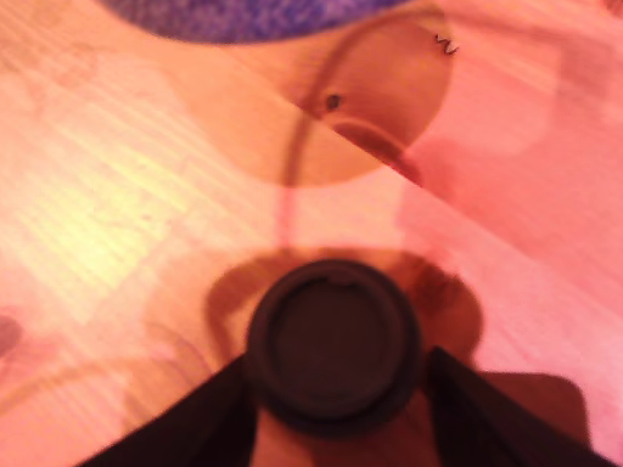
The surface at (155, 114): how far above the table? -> about 0 mm
